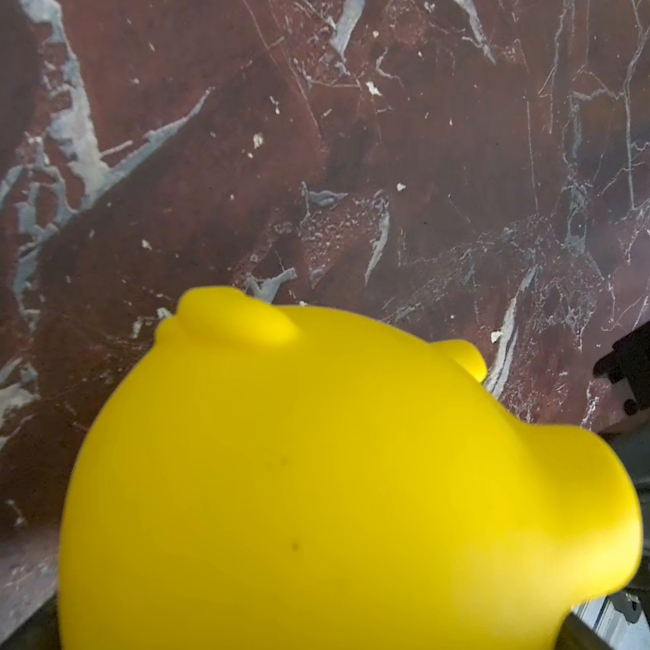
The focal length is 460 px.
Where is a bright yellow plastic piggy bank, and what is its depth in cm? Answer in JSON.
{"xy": [336, 546], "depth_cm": 6.7}
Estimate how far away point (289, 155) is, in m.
0.18
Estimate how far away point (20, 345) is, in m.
0.13
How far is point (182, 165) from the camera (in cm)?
15.4
